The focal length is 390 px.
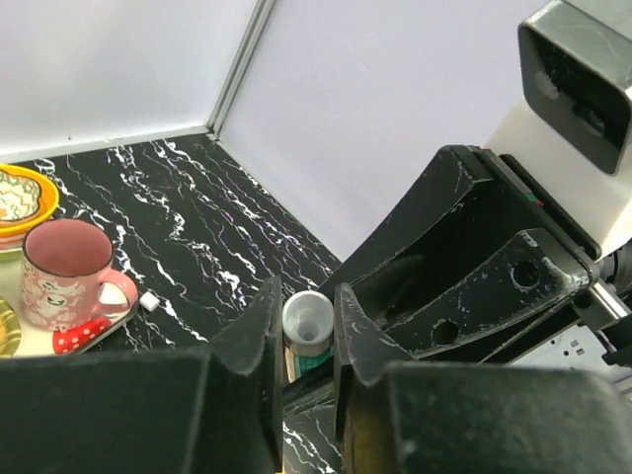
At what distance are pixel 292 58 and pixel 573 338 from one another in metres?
0.75

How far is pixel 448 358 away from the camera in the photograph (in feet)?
0.45

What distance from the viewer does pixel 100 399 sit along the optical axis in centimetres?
3.1

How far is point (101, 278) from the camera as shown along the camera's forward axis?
43.1 cm

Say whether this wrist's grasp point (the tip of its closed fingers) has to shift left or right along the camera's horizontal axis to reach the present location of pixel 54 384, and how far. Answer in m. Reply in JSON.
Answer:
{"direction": "left", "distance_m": 0.020}

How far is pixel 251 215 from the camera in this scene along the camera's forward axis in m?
0.81

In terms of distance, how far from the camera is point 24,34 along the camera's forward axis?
1.702ft

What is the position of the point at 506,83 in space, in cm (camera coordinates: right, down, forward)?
(32.2, -26.9, 65.2)

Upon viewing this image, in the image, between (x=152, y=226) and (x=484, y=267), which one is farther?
(x=152, y=226)

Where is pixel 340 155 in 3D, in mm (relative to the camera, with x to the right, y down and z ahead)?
(50, -188, 853)

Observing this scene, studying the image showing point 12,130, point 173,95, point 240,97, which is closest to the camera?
point 12,130

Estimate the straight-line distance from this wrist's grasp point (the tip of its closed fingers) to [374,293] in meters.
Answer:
0.03

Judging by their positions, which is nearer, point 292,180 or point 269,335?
point 269,335

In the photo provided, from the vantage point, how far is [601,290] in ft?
0.38

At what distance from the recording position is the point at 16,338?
0.41m

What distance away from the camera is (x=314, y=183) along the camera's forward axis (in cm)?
90.9

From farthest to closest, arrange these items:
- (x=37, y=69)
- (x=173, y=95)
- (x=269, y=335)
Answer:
1. (x=173, y=95)
2. (x=37, y=69)
3. (x=269, y=335)

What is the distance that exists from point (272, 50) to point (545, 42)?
0.84 meters

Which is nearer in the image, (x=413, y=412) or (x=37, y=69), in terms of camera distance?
(x=413, y=412)

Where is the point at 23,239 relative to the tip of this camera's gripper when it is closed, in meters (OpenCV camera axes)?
(-0.309, -0.020, 0.254)

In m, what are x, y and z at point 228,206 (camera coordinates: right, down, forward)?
(-0.183, -0.069, 0.793)

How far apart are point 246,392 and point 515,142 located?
132 millimetres

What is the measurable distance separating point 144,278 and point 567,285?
583 millimetres

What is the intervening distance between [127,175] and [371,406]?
0.77 meters

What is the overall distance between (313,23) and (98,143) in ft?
1.60

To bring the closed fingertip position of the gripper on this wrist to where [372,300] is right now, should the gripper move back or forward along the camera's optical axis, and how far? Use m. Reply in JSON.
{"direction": "forward", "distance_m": 0.020}

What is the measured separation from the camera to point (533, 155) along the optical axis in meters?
0.14
